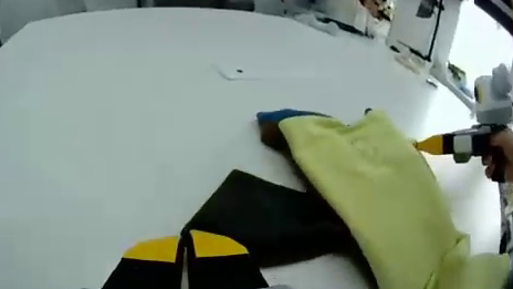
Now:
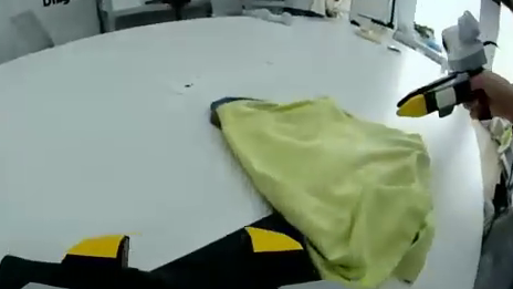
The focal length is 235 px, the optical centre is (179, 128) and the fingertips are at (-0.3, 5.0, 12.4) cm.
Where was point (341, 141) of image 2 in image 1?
[400, 170]
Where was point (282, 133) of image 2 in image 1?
[353, 158]
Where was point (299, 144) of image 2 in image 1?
[367, 171]
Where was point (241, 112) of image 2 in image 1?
[312, 132]
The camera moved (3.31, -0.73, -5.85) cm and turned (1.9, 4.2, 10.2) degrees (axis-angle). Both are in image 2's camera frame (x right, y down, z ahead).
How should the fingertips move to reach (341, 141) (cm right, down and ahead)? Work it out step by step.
In image 1: (400, 170)
Lens distortion: too large to triangulate
Depth by eye: about 24.8 cm
Right of the camera: about 20.7 cm
Down from the camera: about 1.6 cm
Offset = (right, down, depth) - fingertips = (20.7, 1.6, 24.8) - (-0.3, 5.0, 12.4) = (21.0, -3.4, 12.4) cm
Between the fingers? no
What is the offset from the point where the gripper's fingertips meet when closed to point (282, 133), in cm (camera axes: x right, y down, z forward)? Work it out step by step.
In image 1: (353, 158)
Lens distortion: too large to triangulate
Depth by eye: about 25.6 cm
Right of the camera: about 12.1 cm
Down from the camera: about 0.6 cm
Offset = (right, down, depth) - fingertips = (12.1, 0.6, 25.6) - (-0.3, 5.0, 12.4) = (12.4, -4.4, 13.2) cm
Between the fingers? no
